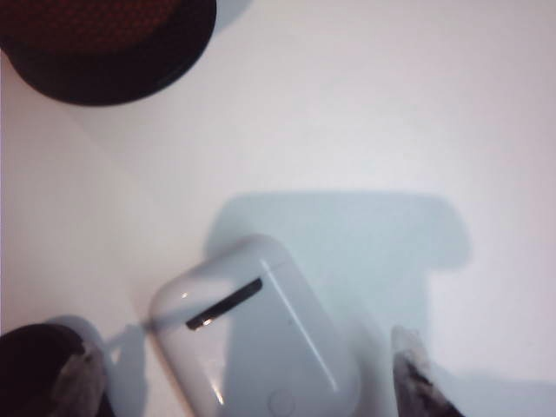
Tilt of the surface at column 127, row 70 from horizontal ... 77 degrees
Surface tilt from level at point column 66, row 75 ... 76 degrees
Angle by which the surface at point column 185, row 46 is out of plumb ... 13 degrees
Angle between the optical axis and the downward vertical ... 18 degrees
